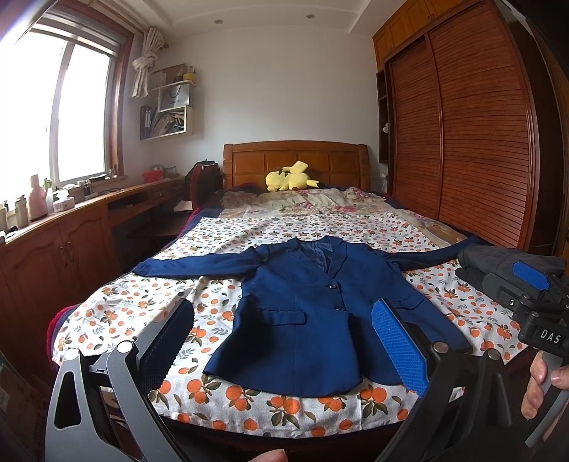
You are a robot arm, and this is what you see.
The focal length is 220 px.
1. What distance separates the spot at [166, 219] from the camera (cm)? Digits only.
159.3
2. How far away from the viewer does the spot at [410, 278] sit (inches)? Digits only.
23.9
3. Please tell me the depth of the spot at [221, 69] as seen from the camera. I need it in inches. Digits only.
70.7
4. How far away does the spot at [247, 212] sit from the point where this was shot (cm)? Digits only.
149.3
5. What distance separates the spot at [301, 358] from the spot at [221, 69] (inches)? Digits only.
103.4
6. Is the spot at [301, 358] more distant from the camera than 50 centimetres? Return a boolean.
false
